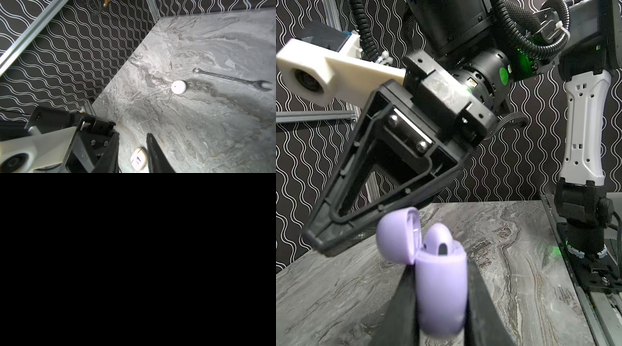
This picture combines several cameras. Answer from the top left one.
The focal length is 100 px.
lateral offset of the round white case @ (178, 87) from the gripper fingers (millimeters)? right: 165 mm
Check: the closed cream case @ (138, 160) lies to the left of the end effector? no
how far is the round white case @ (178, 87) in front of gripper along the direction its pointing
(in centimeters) 23.5 cm
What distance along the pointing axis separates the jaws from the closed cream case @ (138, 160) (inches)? 4.3 in
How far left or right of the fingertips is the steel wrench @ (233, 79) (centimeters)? right: 29.7 cm
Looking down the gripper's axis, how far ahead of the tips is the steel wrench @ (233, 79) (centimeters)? 19.3 cm
